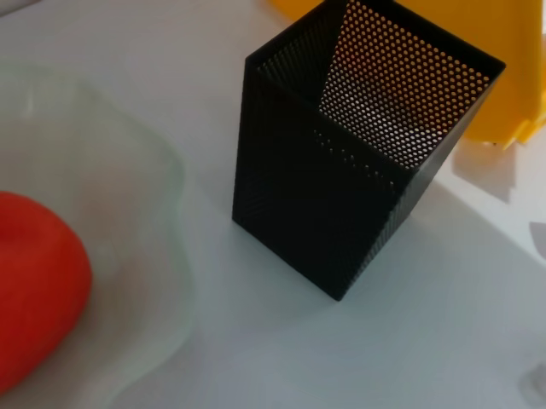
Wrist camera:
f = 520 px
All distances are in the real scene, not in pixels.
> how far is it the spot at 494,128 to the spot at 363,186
Looks like 13.4 cm.
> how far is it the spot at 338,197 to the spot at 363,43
Looks like 7.9 cm.
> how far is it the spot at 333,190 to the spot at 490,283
Looks like 12.2 cm.
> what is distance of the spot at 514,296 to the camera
Around 26.5 cm.
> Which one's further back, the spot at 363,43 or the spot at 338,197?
My answer is the spot at 363,43.
